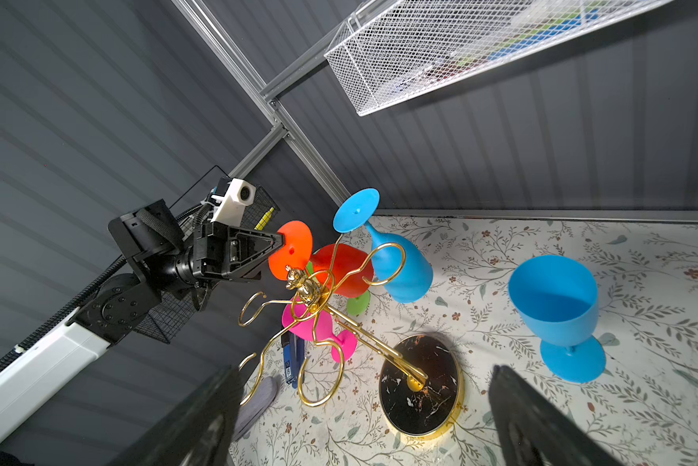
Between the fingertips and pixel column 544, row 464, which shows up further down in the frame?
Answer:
pixel column 544, row 464
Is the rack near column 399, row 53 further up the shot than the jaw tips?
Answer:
yes
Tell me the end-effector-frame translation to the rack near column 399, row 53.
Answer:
2.0 inches to the right / 4.9 inches up / 14.3 inches forward
